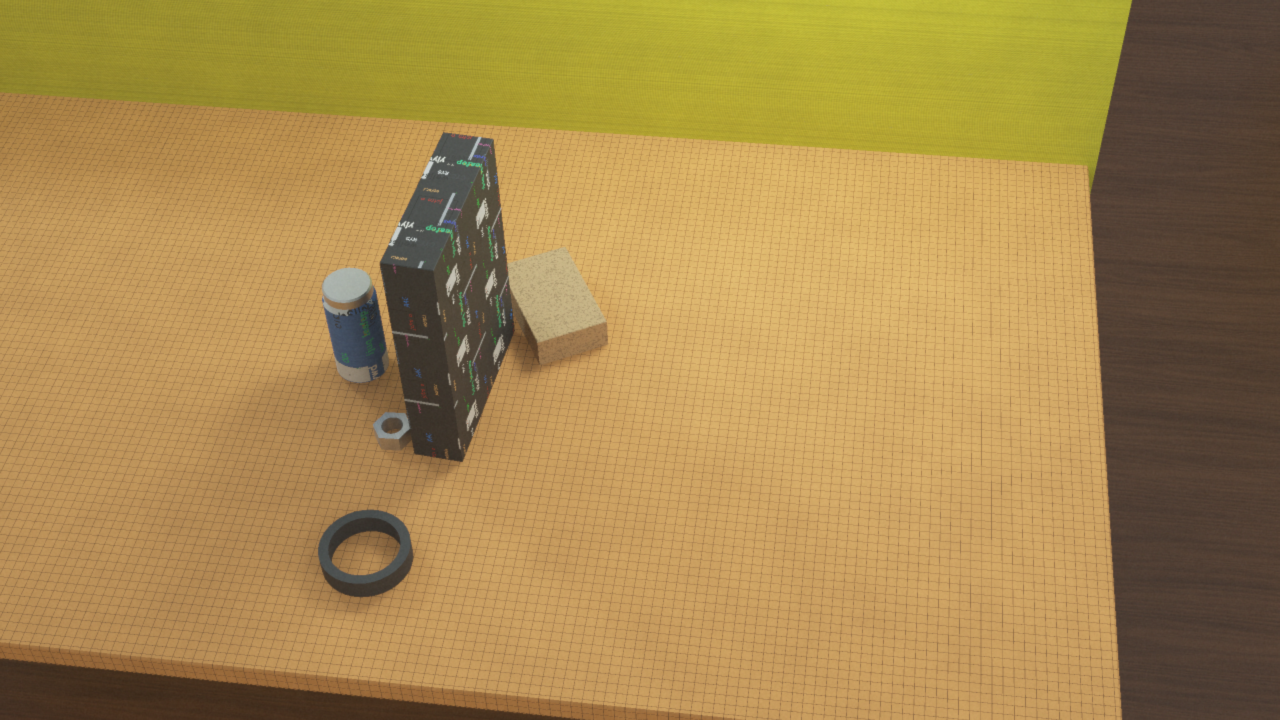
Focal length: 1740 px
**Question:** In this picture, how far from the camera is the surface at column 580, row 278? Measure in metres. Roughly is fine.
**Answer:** 2.1 m

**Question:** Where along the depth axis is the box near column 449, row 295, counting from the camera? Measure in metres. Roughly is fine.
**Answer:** 1.8 m

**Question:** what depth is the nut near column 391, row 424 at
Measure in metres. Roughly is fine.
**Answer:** 2.0 m

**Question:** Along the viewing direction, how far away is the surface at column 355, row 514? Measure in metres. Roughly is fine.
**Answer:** 1.9 m

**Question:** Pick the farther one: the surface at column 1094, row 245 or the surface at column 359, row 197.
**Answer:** The surface at column 1094, row 245

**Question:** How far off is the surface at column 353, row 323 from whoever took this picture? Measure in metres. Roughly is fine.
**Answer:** 2.0 m

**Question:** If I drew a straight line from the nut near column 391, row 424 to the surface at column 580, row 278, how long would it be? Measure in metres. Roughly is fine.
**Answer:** 0.3 m

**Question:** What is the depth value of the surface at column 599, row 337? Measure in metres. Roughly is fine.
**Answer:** 2.0 m

